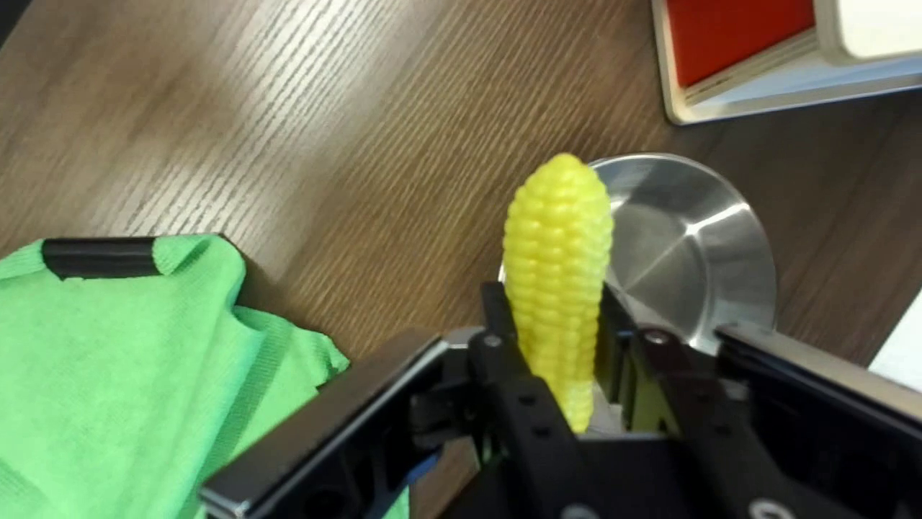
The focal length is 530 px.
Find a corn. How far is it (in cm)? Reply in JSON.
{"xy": [558, 222], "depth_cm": 14.8}
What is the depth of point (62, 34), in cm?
24.2
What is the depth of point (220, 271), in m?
0.255
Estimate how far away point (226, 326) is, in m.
0.227
